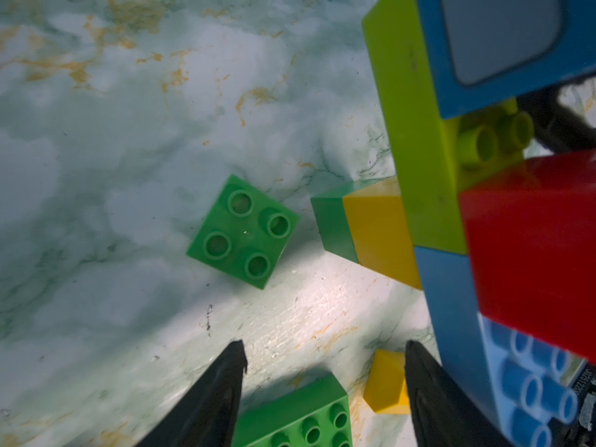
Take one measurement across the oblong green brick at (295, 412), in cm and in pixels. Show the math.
Real size ≈ 5.6 cm
Opposite edges: (244, 412), (349, 412)
Apparent size = 349 − 244 = 105 px
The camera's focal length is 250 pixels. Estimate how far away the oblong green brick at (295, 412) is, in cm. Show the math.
Depth = focal length × real size / apparent size = 250 × 5.6 / 105 = 13.3 cm
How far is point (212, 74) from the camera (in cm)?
12.3
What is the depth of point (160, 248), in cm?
11.6
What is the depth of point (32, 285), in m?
0.099
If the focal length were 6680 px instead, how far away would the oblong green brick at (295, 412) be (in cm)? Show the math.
Depth = focal length × real size / apparent size = 6680 × 5.6 / 105 = 356.3 cm
